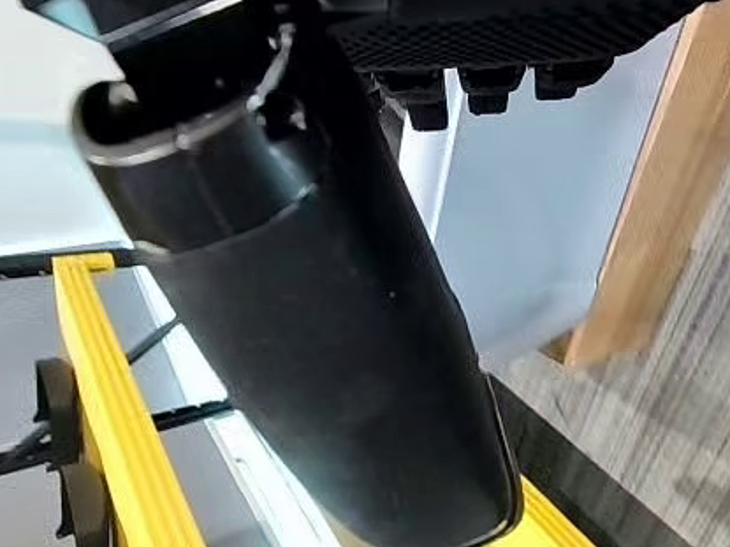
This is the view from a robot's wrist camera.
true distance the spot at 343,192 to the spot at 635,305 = 62.8 cm
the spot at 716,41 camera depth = 46.9 cm
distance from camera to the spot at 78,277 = 107.8 cm
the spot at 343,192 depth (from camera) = 7.3 cm
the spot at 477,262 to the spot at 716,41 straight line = 34.0 cm
